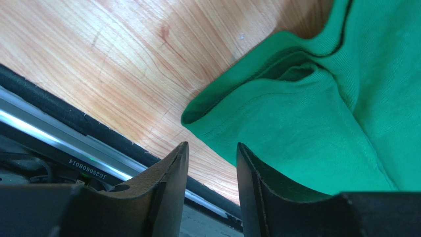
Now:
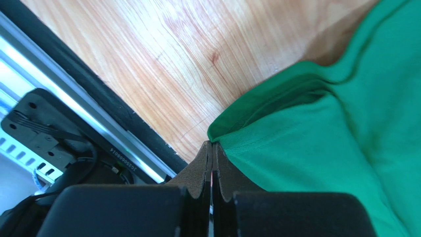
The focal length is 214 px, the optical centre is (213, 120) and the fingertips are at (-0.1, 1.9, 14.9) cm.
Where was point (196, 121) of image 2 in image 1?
[161, 113]
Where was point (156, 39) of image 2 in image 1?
[83, 18]
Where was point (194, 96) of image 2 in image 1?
[151, 84]
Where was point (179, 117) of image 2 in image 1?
[139, 111]
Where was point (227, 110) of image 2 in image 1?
[200, 96]
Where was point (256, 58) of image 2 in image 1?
[215, 25]
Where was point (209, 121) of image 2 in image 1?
[176, 110]
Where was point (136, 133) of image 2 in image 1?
[99, 136]
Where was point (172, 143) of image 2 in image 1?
[139, 142]
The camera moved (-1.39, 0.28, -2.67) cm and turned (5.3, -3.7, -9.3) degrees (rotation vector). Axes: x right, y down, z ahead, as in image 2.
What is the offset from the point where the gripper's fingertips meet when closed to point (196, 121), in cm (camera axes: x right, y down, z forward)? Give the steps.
Match in image 1: (161, 113)
Lens distortion: small
With the camera's turn undone = (161, 113) rotated by (-5.3, 3.7, 9.3) degrees = (176, 126)
Disparity in x = 176 - 196 = -20 px
Pixels from centre = 176 - 213 = -37 px
Depth = (focal length * move right - pixels from centre * move ahead) / disparity = (214 * (-1.39) - (-37) * (-2.67)) / (-20) = (-297.46 - 98.79) / (-20) = -396.25 / (-20) = 19.8 cm
Right of the camera = (x - centre x) * depth / focal length = (196 - 213) * 19.8 / 214 = -1.6 cm
Down from the camera = (y - centre y) * depth / focal length = (121 - 120) * 19.8 / 214 = 0.1 cm
From the fingertips = (right, down, depth) - fingertips = (-1.6, 0.1, 19.8) - (-0.1, 1.9, 14.9) = (-1.5, -1.8, 4.9) cm
Between the fingers? no
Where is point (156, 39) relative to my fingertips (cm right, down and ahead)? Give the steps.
Match in image 1: (83, 18)
Lens distortion: small
With the camera's turn undone = (83, 18) rotated by (-5.3, 3.7, 9.3) degrees = (121, 27)
Disparity in x = 121 - 156 = -35 px
Pixels from centre = 121 - 213 = -92 px
Depth = (focal length * move right - pixels from centre * move ahead) / disparity = (214 * (-1.39) - (-92) * (-2.67)) / (-35) = (-297.46 - 245.64) / (-35) = -543.1 / (-35) = 15.5 cm
Right of the camera = (x - centre x) * depth / focal length = (156 - 213) * 15.5 / 214 = -4.1 cm
Down from the camera = (y - centre y) * depth / focal length = (39 - 120) * 15.5 / 214 = -5.9 cm
From the fingertips = (right, down, depth) - fingertips = (-4.1, -5.9, 15.5) - (-0.1, 1.9, 14.9) = (-4.0, -7.8, 0.6) cm
Between the fingers? no
